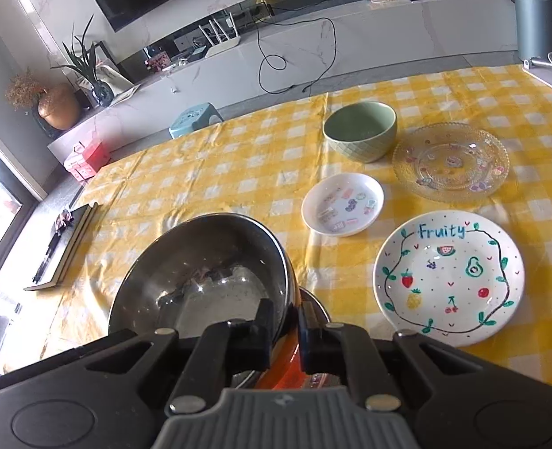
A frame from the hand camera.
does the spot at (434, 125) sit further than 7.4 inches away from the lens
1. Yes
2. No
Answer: 1
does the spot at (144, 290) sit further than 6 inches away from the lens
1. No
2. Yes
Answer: 2
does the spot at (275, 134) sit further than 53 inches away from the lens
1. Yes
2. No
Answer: 2
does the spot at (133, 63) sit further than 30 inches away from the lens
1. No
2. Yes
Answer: 2
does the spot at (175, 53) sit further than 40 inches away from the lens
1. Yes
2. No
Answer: 1
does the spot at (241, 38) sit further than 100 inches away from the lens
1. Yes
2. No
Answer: 2
